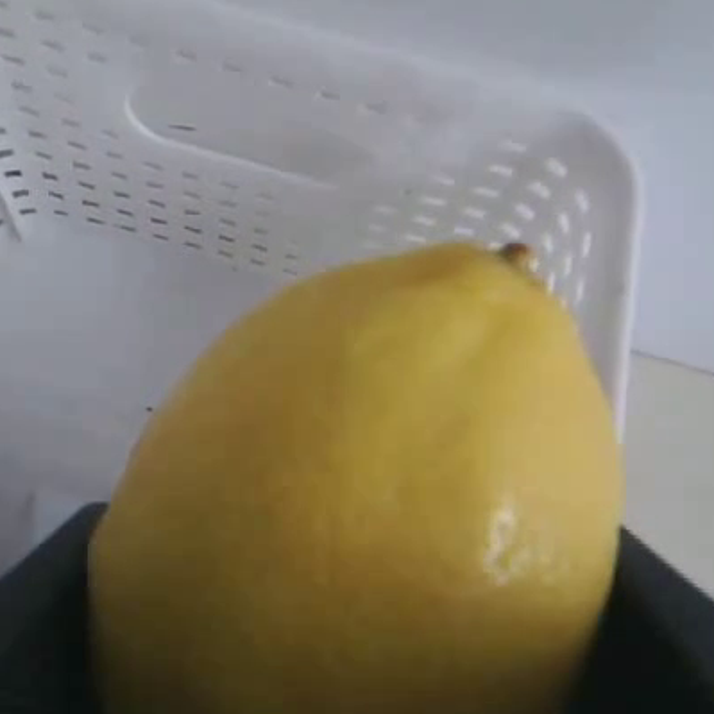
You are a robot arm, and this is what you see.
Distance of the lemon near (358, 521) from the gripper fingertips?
roughly 1.7 in
